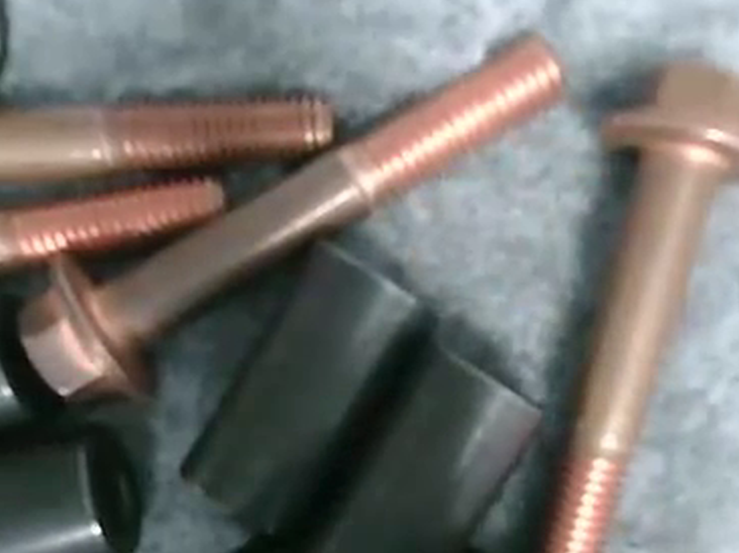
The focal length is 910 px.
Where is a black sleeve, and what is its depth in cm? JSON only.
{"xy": [435, 467], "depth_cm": 11.6}
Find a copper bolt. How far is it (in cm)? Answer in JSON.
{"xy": [645, 315], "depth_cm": 11.8}
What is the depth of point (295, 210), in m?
0.119
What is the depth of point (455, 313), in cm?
12.9
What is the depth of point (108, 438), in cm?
12.4
